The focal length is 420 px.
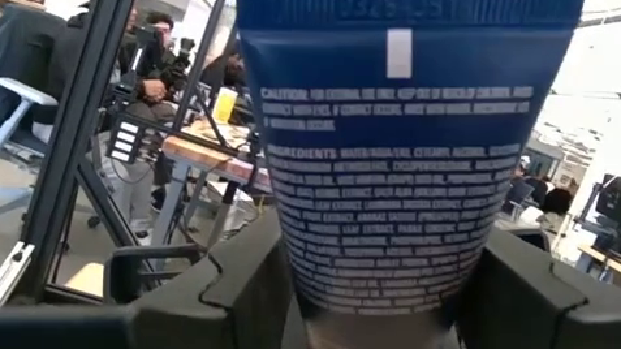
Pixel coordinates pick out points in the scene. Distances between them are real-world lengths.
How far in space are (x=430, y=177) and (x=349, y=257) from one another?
2.0 cm

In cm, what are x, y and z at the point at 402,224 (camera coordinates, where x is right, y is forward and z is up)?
(1.5, 6.7, -0.8)

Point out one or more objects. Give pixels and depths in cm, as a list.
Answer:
- tube (405,142): 6.0 cm

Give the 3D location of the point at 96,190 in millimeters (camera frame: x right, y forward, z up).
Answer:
(-264, 540, -19)

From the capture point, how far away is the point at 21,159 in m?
2.097

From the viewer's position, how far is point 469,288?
8.6 cm

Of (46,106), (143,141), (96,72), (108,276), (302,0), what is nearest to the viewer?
(302,0)

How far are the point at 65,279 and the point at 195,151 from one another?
43.09 inches

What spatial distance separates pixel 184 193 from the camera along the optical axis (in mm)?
1830

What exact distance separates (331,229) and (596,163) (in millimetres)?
4990

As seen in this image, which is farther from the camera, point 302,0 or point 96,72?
point 96,72

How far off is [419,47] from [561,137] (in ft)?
16.923

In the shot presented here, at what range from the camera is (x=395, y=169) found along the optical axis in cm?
6.2

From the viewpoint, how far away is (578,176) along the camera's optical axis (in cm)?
424.5

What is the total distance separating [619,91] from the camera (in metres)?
3.983

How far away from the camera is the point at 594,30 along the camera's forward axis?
4019mm

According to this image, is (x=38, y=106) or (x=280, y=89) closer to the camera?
(x=280, y=89)

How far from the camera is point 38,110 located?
6.737ft
